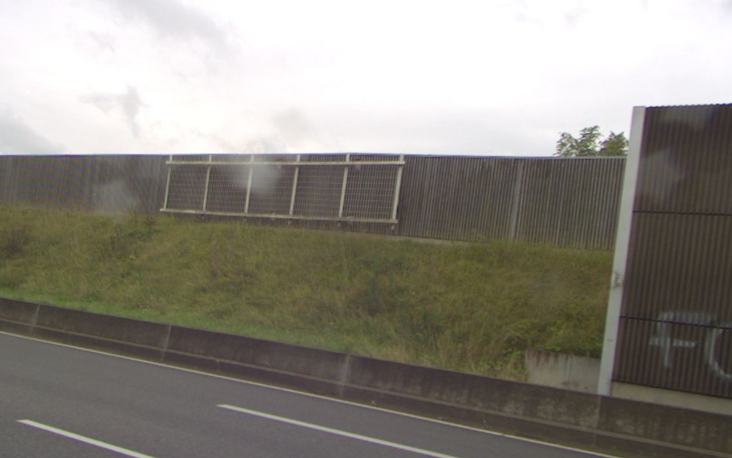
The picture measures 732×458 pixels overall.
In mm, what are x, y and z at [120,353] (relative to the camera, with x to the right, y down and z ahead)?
(-6329, 3066, 17165)

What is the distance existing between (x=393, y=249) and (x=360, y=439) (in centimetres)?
1353

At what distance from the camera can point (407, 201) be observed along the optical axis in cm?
2438

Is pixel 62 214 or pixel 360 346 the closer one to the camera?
pixel 360 346

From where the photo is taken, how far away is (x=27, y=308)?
1925 centimetres

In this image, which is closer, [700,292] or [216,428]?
[216,428]

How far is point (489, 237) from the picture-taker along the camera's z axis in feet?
75.2

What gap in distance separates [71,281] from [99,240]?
3.18 meters

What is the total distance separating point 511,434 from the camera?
12.6 meters

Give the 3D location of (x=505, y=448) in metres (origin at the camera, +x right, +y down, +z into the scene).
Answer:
(2.12, 3.23, 10.68)

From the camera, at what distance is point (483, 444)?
10658 millimetres

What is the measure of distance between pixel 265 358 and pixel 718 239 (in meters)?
9.30

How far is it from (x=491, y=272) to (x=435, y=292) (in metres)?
1.80

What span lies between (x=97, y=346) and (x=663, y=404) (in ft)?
43.8

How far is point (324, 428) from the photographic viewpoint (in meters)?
9.79

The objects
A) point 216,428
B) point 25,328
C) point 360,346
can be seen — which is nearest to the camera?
point 216,428

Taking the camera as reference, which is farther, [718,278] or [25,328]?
[25,328]

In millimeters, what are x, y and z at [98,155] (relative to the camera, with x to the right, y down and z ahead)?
(-12191, -3249, 30982)

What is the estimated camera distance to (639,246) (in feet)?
46.8

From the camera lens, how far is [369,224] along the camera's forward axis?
81.1 ft

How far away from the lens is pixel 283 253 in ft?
75.8

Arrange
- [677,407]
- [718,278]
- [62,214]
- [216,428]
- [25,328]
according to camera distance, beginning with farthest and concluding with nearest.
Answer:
[62,214] > [25,328] > [718,278] > [677,407] > [216,428]

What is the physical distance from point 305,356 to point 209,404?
4.95 m
